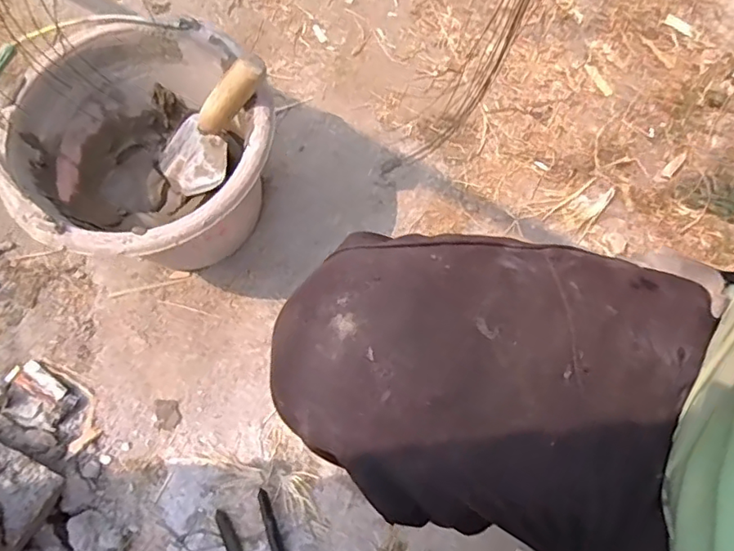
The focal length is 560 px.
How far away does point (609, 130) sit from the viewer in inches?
33.00

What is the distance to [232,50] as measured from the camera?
59.8 centimetres

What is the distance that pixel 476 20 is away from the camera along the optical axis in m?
0.882

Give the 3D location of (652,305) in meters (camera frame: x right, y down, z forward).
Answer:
(0.189, 0.020, 0.371)

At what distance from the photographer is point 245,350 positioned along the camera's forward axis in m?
0.693

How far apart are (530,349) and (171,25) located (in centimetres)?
53.3

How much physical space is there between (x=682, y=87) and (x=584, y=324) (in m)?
0.723

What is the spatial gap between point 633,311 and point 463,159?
1.598 ft

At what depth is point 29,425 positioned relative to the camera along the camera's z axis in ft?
2.129

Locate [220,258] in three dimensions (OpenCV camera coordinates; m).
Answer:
(-0.188, -0.021, 0.719)

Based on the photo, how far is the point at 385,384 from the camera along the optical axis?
0.287 meters

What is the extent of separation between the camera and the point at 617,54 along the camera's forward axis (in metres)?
0.885

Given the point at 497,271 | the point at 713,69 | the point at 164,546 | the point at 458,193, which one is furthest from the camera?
the point at 713,69

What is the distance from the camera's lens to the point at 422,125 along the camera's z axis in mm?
821

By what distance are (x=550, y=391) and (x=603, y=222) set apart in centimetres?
54.1

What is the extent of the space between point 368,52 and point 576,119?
0.331 m

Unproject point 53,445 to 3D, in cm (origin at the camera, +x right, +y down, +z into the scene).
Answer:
(-36.0, 19.5, 64.5)

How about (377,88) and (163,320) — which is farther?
(377,88)

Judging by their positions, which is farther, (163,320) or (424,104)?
(424,104)

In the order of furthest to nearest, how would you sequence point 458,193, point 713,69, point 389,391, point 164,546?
point 713,69 → point 458,193 → point 164,546 → point 389,391

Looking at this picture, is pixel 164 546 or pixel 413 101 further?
pixel 413 101

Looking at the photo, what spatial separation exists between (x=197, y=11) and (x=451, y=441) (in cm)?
79.7

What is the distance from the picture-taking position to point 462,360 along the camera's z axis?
29.3cm
